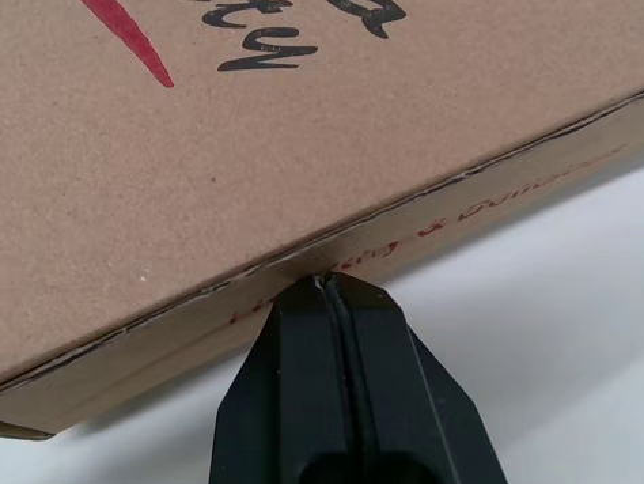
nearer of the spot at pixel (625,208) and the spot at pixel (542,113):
the spot at pixel (542,113)
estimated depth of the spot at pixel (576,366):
138 mm
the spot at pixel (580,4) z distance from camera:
109 mm
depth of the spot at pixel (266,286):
84 mm
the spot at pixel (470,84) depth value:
94 mm
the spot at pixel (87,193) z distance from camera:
74 mm
